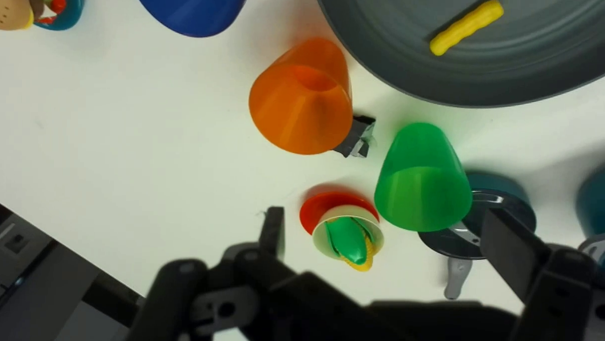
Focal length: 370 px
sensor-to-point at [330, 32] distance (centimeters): 30.8
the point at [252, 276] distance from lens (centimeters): 10.6
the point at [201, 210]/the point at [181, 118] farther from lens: point at [201, 210]
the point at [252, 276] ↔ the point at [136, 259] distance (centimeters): 62.7
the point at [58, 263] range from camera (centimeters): 156.1
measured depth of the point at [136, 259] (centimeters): 65.3
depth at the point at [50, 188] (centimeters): 55.5
